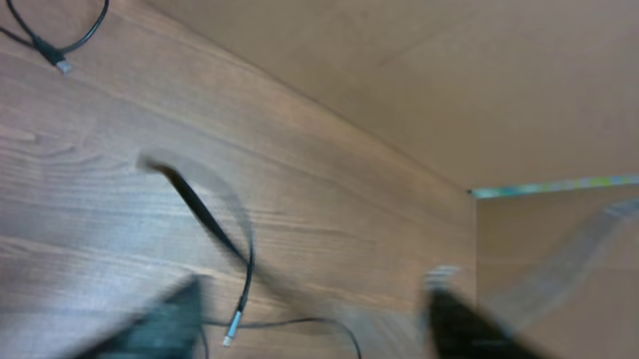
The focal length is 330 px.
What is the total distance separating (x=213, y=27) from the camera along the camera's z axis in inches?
21.36

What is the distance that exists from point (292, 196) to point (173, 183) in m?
0.219

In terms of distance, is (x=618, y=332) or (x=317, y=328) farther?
(x=618, y=332)

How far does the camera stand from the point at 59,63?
16.54 inches

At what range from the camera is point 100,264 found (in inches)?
16.39

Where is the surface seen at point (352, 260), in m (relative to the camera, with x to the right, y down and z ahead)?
(0.070, 0.175, 0.702)

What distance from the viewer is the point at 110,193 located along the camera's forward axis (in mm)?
436

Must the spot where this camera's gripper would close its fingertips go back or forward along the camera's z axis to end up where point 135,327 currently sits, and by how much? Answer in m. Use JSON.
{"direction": "back", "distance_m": 0.032}

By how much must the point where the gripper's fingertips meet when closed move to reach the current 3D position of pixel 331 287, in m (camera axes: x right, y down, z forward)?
(0.024, 0.183, 0.558)

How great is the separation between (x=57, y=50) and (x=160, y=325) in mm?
517

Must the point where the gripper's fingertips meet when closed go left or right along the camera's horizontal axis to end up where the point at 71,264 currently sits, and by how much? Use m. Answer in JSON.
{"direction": "left", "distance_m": 0.308}

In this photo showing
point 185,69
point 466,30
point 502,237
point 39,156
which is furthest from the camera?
point 502,237

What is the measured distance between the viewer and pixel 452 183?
1.031 metres

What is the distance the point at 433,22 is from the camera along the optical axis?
0.473 m

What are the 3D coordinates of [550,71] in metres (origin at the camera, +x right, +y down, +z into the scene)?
(0.378, -0.179, 0.528)

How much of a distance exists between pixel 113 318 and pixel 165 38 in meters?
0.421

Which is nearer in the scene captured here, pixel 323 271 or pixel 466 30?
pixel 466 30

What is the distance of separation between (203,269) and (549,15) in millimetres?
613

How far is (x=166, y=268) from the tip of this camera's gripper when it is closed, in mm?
441

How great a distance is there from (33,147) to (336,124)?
0.528 meters

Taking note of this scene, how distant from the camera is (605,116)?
2.023 ft

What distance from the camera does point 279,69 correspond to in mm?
623

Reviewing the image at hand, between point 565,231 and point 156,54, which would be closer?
point 156,54

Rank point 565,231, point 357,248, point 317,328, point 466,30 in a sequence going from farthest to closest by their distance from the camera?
point 565,231, point 357,248, point 317,328, point 466,30

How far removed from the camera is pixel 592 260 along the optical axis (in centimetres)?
83.4

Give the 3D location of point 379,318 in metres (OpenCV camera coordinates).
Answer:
(0.134, 0.312, 0.727)

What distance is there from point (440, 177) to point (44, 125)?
3.049 feet
